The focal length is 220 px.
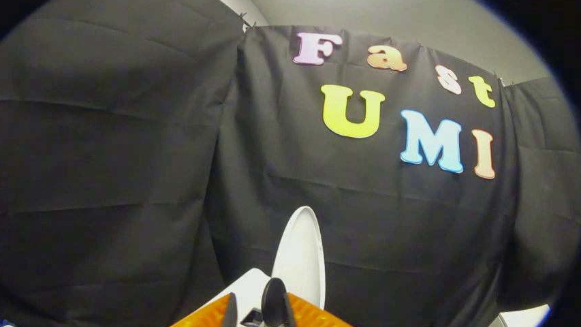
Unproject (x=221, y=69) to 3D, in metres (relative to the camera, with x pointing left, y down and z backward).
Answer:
(0.333, -0.577, -1.009)

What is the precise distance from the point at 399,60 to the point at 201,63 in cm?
110.9

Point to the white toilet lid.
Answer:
[300, 255]

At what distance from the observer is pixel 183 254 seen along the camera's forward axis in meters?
0.824

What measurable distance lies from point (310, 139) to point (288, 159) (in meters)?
0.152

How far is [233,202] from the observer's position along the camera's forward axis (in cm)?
101.6

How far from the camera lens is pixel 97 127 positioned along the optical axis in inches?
19.30

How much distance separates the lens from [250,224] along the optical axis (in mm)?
1019

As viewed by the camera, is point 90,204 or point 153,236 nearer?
point 90,204

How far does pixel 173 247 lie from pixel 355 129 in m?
1.056

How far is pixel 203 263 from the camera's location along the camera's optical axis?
94.6 centimetres

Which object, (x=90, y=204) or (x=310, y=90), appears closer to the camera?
(x=90, y=204)

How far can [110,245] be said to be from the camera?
1.709 ft

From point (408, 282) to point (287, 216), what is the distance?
30.92 inches

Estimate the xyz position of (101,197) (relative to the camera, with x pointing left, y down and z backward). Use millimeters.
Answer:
(616, 97, -514)

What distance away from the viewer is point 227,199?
1.016 m

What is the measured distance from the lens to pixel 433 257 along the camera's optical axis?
86.1 cm

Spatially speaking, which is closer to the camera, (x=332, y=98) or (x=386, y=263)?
(x=386, y=263)
